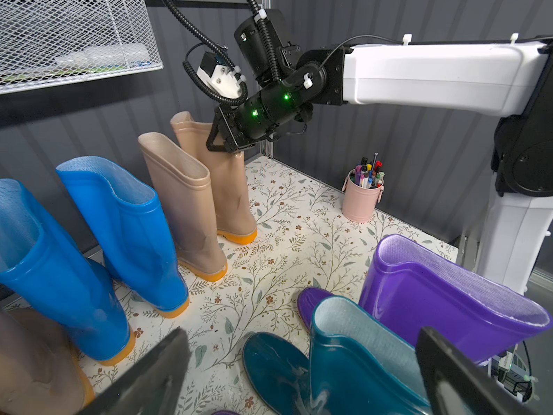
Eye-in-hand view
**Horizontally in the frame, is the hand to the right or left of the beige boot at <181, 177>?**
right

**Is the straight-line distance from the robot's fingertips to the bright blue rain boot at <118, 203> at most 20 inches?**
yep

